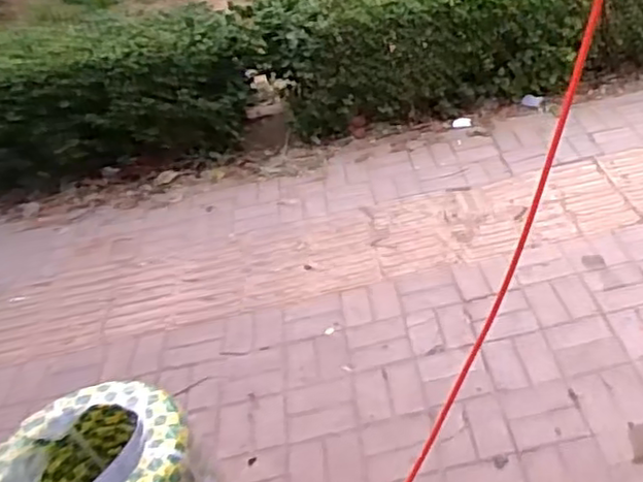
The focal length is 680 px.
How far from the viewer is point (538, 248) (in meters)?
2.269

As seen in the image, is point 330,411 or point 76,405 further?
point 330,411

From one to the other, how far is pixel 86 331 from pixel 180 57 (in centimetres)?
111.6

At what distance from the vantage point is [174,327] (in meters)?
2.337

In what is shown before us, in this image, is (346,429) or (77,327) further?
(77,327)

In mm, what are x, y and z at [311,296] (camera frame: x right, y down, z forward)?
(-18, 185, 2317)

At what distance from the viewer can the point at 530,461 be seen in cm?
164.6

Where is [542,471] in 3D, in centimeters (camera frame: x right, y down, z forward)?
(54.8, 56.4, 161.2)

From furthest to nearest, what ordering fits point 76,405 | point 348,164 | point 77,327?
point 348,164, point 77,327, point 76,405

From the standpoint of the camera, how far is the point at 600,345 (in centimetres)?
189.3

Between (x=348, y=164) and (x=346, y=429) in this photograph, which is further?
(x=348, y=164)

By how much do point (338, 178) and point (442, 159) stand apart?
0.455 meters

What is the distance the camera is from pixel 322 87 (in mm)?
2922

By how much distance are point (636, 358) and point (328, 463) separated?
90.7cm

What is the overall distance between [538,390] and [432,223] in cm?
86.4

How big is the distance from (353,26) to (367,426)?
5.617 feet

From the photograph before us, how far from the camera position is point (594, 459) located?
1606mm

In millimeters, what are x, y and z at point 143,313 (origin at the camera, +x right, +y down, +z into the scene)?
(-560, 232, 2341)

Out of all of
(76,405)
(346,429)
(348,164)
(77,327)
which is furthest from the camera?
(348,164)

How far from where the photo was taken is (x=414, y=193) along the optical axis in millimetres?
2708

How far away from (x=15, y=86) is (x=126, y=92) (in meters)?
0.362

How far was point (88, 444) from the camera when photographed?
1.276m

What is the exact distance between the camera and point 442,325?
2.026 metres
